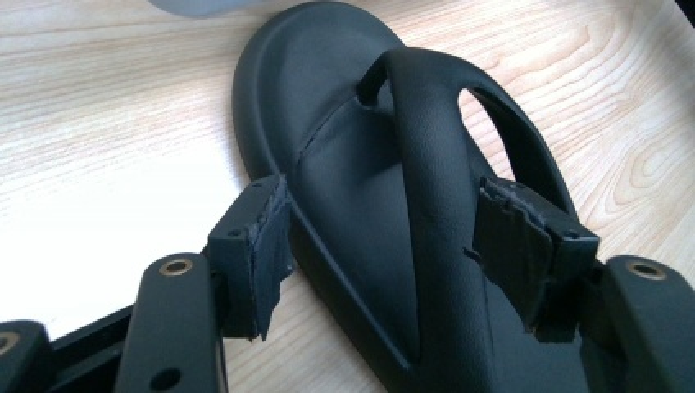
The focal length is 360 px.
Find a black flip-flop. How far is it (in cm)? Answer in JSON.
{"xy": [367, 143], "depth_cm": 17.1}
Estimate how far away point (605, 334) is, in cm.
6.7
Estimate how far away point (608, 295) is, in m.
0.064
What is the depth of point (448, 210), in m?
0.126
